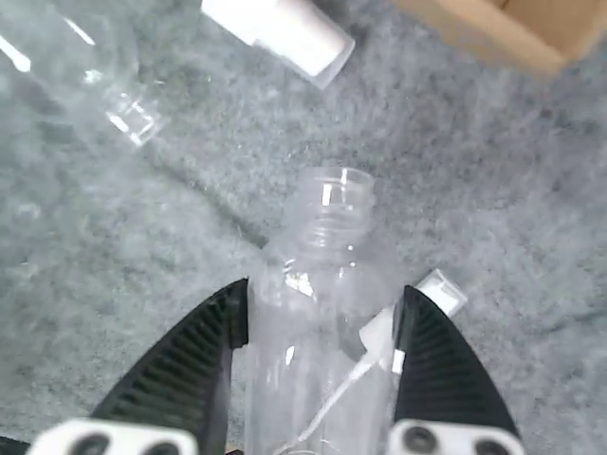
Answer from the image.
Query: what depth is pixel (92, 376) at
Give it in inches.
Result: Approx. 8.0 in.
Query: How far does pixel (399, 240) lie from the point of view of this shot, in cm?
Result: Approx. 16.8 cm.
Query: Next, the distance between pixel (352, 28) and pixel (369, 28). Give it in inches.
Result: Approx. 0.2 in.
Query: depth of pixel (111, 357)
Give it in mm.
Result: Approx. 198 mm.
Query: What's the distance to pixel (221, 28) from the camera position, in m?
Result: Approx. 0.136 m.
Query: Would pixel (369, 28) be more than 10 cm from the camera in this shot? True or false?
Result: True.
